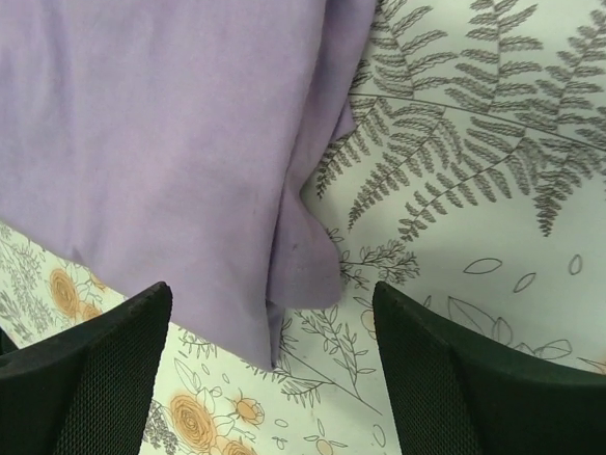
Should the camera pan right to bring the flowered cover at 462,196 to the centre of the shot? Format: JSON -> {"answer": "yes"}
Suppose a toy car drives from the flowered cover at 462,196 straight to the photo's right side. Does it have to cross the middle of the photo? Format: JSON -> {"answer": "no"}
